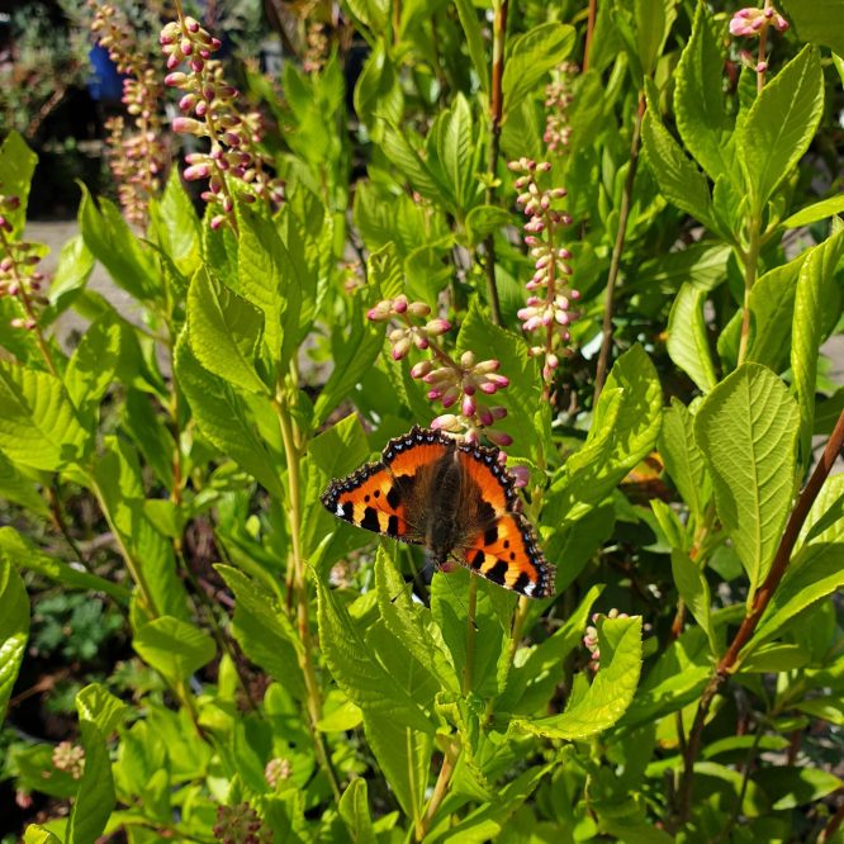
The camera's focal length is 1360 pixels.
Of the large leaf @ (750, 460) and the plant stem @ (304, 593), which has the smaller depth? large leaf
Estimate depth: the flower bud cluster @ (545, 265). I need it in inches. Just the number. 12.6
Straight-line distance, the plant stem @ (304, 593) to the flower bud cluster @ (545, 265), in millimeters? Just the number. 105
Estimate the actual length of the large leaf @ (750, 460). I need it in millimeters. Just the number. 46
